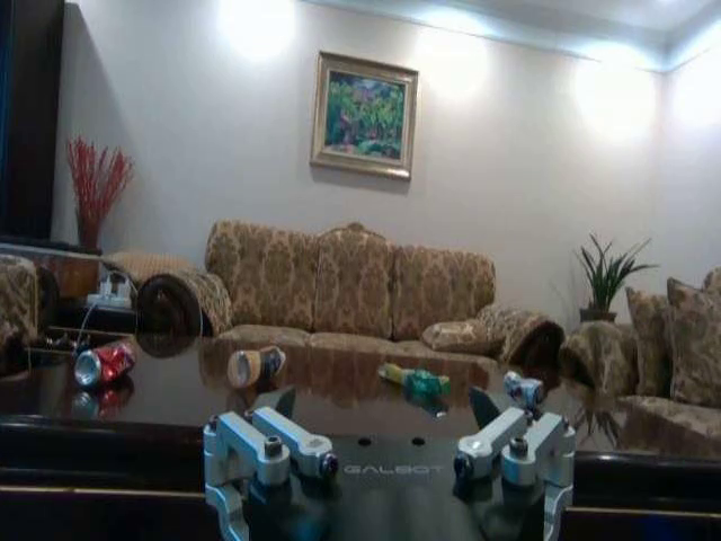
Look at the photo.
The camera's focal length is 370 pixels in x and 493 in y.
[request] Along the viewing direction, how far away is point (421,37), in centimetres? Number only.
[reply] 292.5
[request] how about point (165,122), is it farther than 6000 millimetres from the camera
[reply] Nope
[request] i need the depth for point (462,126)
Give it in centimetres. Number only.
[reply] 296.7
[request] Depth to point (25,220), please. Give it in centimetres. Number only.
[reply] 238.9
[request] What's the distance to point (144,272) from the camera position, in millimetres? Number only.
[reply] 2126
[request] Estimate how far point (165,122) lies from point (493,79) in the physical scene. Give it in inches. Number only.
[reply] 102.1
